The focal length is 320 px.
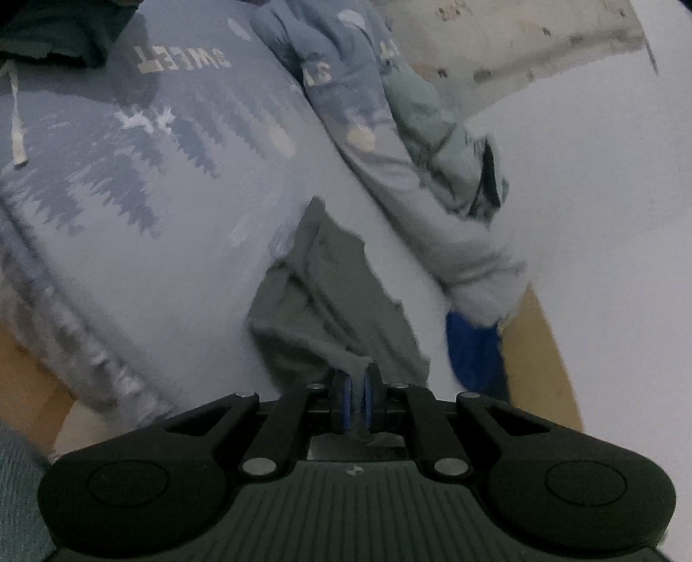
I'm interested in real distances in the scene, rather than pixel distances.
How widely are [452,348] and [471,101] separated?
39.15 inches

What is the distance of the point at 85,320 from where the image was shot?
0.519 feet

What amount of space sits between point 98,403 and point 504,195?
1044mm

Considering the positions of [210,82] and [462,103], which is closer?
[210,82]

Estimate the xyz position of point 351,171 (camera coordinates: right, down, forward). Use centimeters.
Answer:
(-1.3, -30.6, 79.4)

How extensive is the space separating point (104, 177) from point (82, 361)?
0.155m

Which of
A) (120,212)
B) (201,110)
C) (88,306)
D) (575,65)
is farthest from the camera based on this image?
(575,65)

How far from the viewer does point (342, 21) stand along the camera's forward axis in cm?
61.7

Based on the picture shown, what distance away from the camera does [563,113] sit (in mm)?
1046

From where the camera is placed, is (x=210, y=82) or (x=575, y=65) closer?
(x=210, y=82)

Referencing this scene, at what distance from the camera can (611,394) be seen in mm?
956

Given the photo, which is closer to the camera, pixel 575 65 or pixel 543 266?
pixel 575 65

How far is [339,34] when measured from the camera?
0.629 m

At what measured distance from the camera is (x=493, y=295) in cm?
110.2

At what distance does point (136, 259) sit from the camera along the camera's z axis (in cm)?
21.3

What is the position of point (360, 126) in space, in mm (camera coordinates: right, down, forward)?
(11, -402, 720)

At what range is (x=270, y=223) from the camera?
1.305 feet

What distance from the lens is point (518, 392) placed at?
1190mm

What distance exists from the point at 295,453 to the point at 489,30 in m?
1.485

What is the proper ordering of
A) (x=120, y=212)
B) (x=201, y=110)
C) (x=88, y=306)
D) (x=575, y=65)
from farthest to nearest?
(x=575, y=65), (x=201, y=110), (x=120, y=212), (x=88, y=306)

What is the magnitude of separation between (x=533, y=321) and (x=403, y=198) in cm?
102.4

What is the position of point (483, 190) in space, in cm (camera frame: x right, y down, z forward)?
(38.7, -30.5, 90.1)

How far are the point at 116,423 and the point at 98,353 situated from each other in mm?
48
